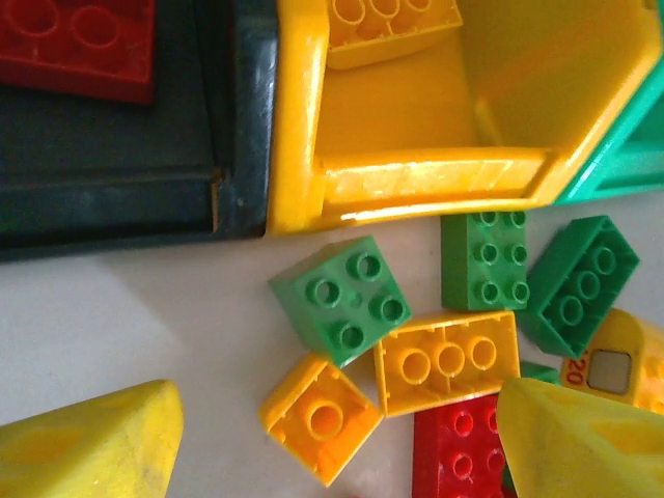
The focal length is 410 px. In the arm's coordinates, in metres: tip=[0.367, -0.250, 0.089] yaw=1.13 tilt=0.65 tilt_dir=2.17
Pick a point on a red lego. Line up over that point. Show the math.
Red lego: at (81, 47)
Spot straight below the gripper: (273, 355)
Error right in the picture ≈ -0.065 m
Error up in the picture ≈ 0.098 m
Picture right, in the arm's axes = (cos(yaw), sin(yaw)) = (cos(1.13), sin(1.13)) = (0.427, 0.904)
Picture up, in the arm's axes = (-sin(yaw), cos(yaw)) = (-0.904, 0.427)
Move = error right × picture right + error up × picture up = -0.065 × (0.427, 0.904) + 0.098 × (-0.904, 0.427) = (-0.116, -0.017) m
New position = tip + move = (0.367, -0.250) + (-0.116, -0.017) = (0.251, -0.267) m
Distance to move = √((-0.116)² + (-0.017)²) = 0.117 m
Already lined up (within 0.02 m)? 0.117 ≥ 0.02, so no
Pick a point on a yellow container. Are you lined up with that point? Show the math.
Yellow container: at (478, 114)
Spot straight below the gripper: (273, 355)
Error right in the picture ≈ 0.092 m
Error up in the picture ≈ 0.105 m
Picture right, in the arm's axes = (cos(yaw), sin(yaw)) = (cos(1.13), sin(1.13)) = (0.427, 0.904)
Picture up, in the arm's axes = (-sin(yaw), cos(yaw)) = (-0.904, 0.427)
Move = error right × picture right + error up × picture up = 0.092 × (0.427, 0.904) + 0.105 × (-0.904, 0.427) = (-0.056, 0.128) m
New position = tip + move = (0.367, -0.250) + (-0.056, 0.128) = (0.311, -0.122) m
Distance to move = √((-0.056)² + 0.128²) = 0.140 m
Lined up (within 0.02 m)? 0.140 ≥ 0.02, so no
